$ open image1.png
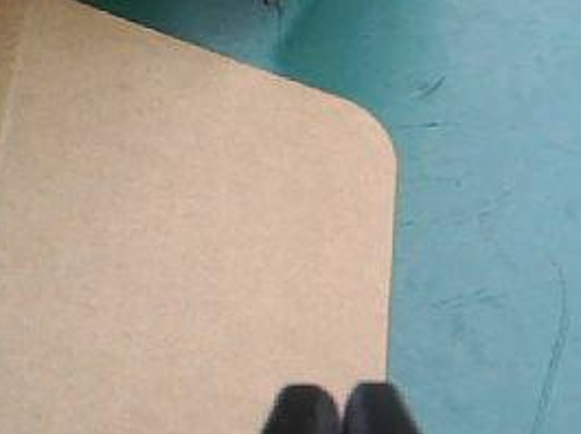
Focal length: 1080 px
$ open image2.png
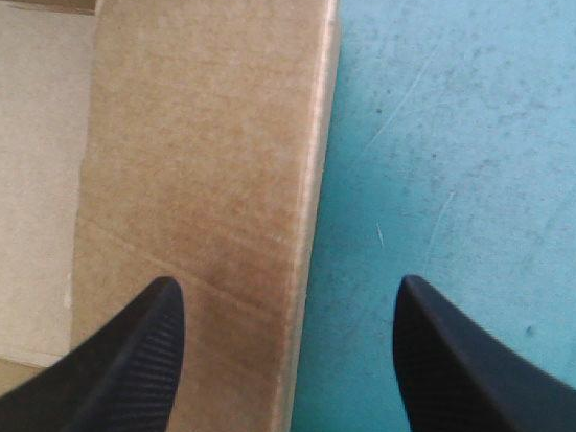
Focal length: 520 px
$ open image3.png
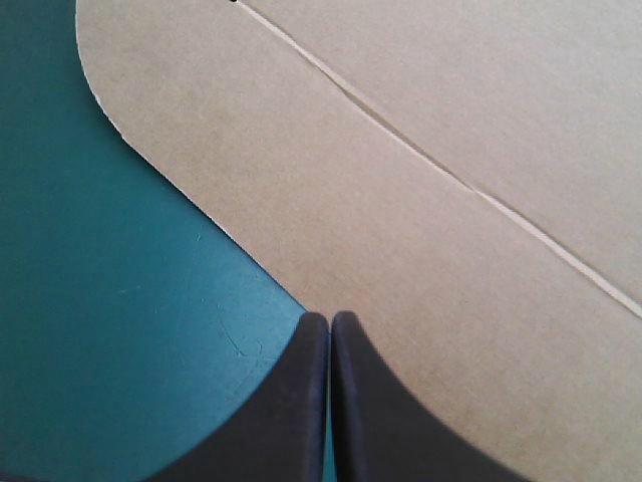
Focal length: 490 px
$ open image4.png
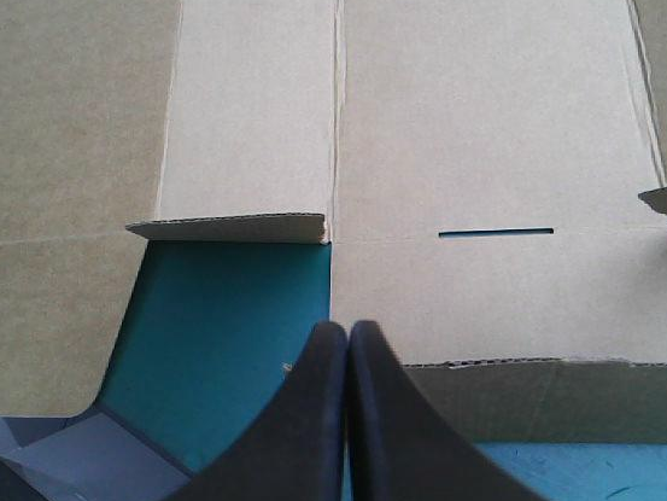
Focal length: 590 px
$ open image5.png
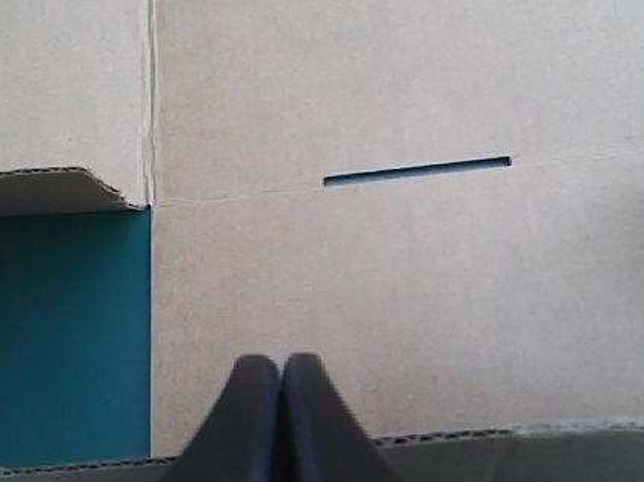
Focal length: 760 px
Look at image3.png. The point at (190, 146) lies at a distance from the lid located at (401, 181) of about 12.2cm.
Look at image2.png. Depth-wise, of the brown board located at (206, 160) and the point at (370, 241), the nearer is the brown board located at (206, 160).
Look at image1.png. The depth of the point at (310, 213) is 26.3cm.
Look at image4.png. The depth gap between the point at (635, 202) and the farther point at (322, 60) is 4.9cm.
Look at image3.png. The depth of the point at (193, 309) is 25.3cm.
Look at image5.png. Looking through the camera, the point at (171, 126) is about 25.9cm away.
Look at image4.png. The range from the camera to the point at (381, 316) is 31.8cm.
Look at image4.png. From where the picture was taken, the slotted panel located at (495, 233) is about 32.3cm away.
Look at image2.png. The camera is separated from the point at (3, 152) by 25.6cm.
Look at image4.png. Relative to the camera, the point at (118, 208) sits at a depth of 35.7cm.
